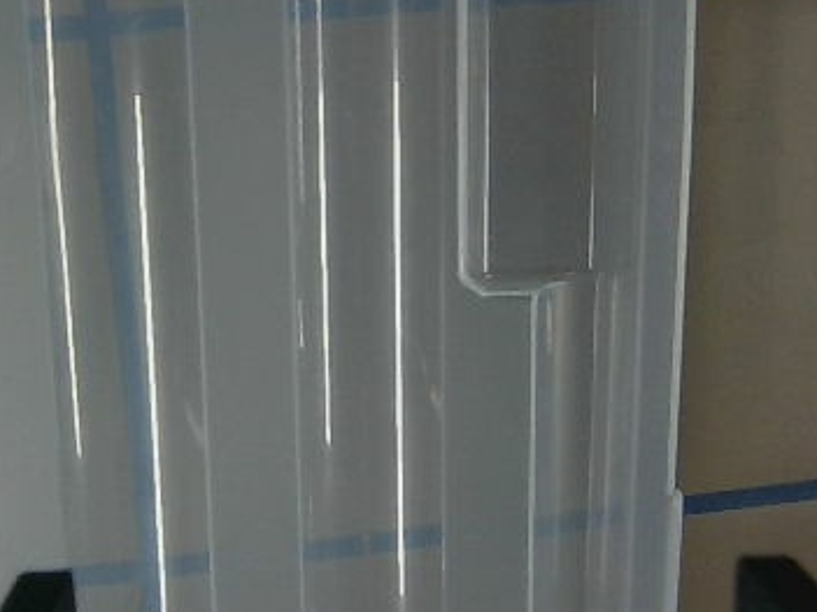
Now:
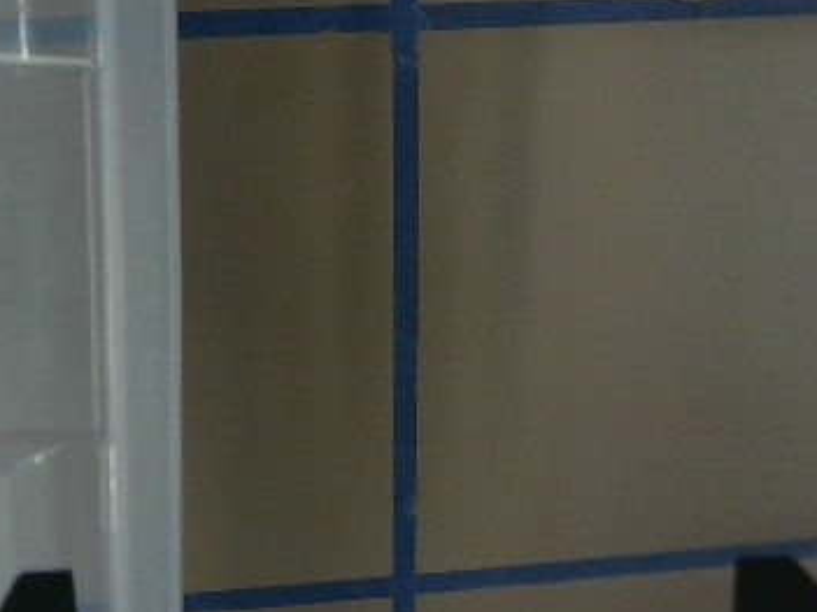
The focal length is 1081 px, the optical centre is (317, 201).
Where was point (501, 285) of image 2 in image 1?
[751, 223]
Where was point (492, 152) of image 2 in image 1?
[742, 101]
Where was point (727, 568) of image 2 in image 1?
out of view
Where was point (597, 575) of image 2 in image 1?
out of view
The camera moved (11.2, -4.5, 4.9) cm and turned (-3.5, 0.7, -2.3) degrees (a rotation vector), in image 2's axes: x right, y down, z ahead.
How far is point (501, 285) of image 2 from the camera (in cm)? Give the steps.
In image 1: (751, 223)
Lens distortion: small
Corrected for the turn = (751, 223) rotated by (3.5, -0.7, 2.3) degrees = (736, 174)
Shift in x = 736 - 501 = 235 px
Pixels from centre = 736 - 317 = 419 px
Depth = (focal length * move right - pixels from centre * move ahead) / shift = (1081 * 11.2 - 419 * 4.9) / 235 = (12107.2 - 2053.1) / 235 = 10054.1 / 235 = 42.8 cm
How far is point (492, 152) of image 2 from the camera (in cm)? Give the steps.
In image 1: (742, 101)
Lens distortion: small
Corrected for the turn = (742, 101) rotated by (3.5, -0.7, 2.3) degrees = (735, 52)
Shift in x = 735 - 492 = 243 px
Pixels from centre = 735 - 317 = 418 px
Depth = (focal length * move right - pixels from centre * move ahead) / shift = (1081 * 11.2 - 418 * 4.9) / 243 = (12107.2 - 2048.2) / 243 = 10059 / 243 = 41.4 cm
